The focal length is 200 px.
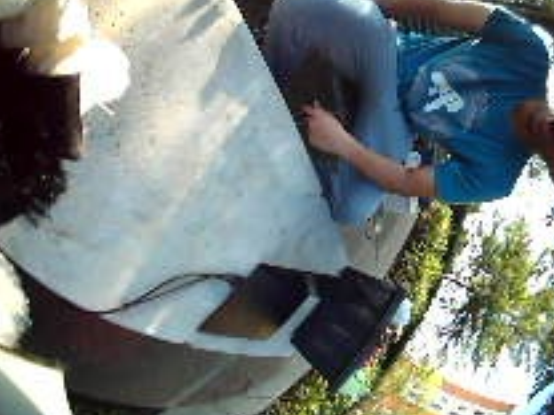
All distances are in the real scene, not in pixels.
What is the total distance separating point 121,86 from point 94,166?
0.425ft

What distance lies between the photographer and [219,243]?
0.413 m

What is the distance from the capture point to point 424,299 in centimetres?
372.4

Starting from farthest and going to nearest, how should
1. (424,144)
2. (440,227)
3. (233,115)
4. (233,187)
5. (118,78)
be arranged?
(440,227)
(424,144)
(233,187)
(233,115)
(118,78)

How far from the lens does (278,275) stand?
0.529 meters

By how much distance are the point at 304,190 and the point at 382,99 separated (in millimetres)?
358

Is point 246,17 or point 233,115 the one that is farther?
point 246,17

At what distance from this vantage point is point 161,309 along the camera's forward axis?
0.384 metres

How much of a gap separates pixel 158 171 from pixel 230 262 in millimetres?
259

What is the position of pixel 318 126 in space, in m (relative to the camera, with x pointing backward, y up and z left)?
(-0.469, 0.200, -0.106)

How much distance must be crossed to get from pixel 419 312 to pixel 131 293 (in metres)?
5.286

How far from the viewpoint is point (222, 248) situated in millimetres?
422

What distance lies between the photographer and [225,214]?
0.395m

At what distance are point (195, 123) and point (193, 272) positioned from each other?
296mm

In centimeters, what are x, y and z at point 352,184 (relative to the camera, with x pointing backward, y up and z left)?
(-59.8, 6.4, -23.6)

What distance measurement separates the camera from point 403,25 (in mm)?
655

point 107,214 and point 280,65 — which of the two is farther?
point 280,65

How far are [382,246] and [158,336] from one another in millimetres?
3477

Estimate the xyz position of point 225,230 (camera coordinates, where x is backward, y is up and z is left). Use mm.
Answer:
(-409, -49, 107)

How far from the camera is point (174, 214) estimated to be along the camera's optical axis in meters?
0.325

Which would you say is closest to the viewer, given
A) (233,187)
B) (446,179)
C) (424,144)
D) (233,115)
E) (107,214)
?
(107,214)

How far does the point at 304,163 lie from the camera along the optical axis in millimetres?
507

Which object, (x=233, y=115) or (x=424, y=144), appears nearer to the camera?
(x=233, y=115)
